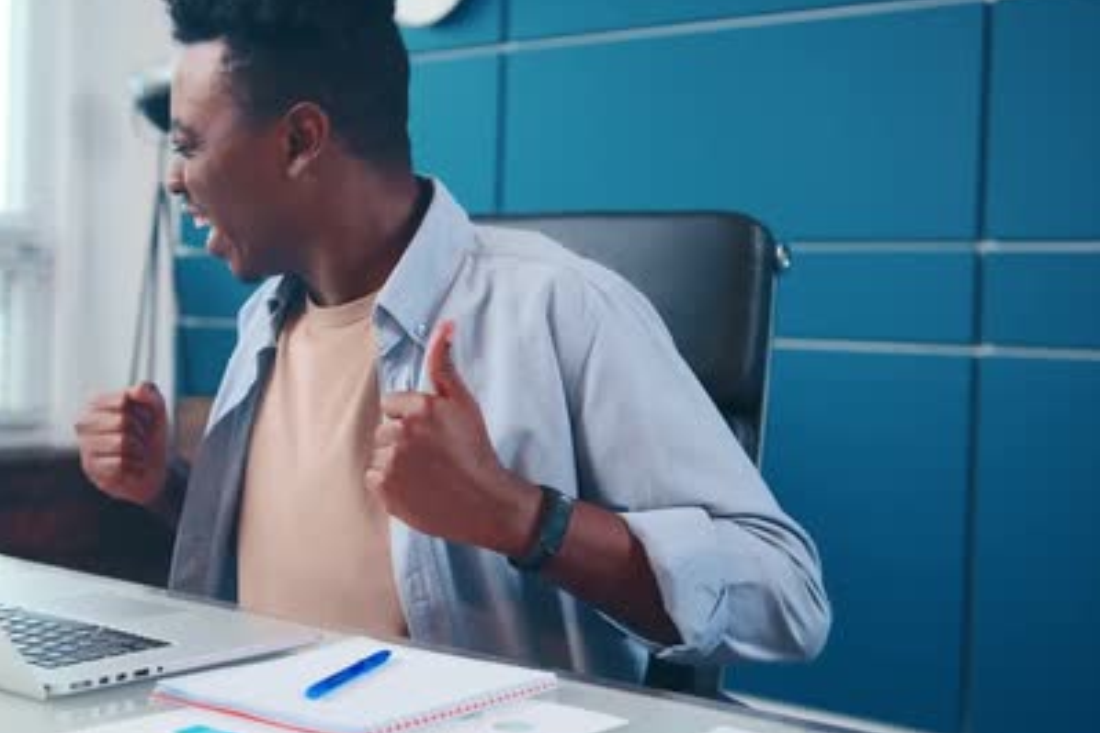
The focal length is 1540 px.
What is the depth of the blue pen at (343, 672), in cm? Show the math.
Opposite edges: (305, 697), (392, 650)
Physical span across the view: about 6.1 cm
Span in the image = sqrt((392 - 305)^2 + (697 - 650)^2) = 99 px
Depth = focal length * physical span / span in the image = 1540 * 6.1 / 99 = 94.9 cm
